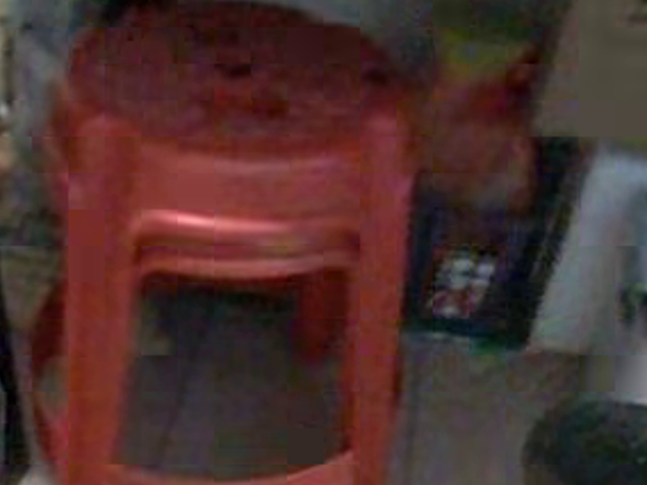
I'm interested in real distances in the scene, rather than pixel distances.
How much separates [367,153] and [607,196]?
18.06 inches

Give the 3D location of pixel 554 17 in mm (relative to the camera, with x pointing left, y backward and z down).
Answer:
(-238, -1031, -232)

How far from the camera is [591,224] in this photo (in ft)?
3.612

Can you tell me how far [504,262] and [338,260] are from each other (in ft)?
1.624

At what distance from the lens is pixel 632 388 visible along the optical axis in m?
0.977

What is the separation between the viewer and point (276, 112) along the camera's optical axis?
721mm

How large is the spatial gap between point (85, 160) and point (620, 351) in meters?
0.606

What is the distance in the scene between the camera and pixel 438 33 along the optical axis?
1086 mm

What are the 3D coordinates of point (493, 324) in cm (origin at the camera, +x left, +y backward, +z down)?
(-21.8, -122.5, 10.8)

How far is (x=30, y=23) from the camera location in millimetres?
1073

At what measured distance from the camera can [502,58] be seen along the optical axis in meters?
1.082

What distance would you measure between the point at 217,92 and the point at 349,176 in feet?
0.412

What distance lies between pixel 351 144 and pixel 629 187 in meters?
0.478

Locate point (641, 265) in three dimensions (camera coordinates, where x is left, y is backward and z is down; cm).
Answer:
(-31.4, -96.3, 2.6)

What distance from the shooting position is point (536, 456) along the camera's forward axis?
0.107 metres

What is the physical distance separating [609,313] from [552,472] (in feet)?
3.450

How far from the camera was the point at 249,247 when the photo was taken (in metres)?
0.677

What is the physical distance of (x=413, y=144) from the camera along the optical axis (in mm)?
762
